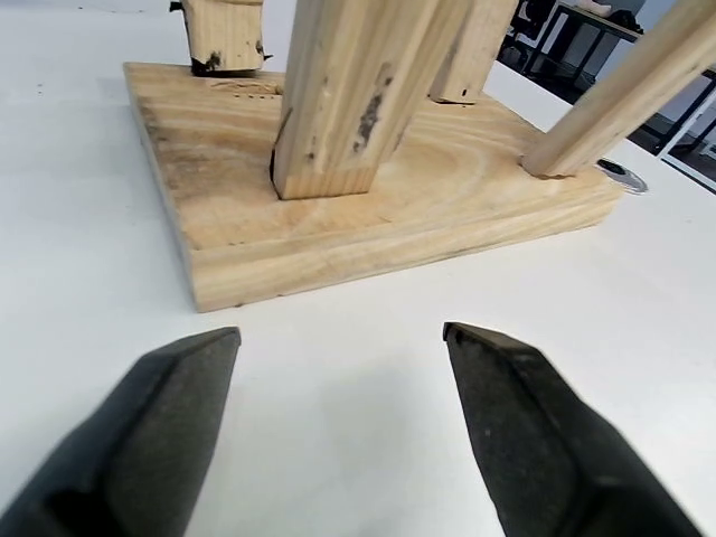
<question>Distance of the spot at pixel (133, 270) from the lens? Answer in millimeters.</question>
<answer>Approximately 130 mm.</answer>
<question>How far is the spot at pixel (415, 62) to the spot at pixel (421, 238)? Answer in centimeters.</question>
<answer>Approximately 6.8 cm.</answer>
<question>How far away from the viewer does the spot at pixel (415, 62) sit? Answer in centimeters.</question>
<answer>Approximately 11.4 cm.</answer>
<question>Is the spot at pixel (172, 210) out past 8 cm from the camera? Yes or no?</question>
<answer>Yes.</answer>
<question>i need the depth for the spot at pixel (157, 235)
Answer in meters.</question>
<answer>Approximately 0.143 m.</answer>
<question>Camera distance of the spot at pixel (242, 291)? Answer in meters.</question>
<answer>Approximately 0.128 m.</answer>
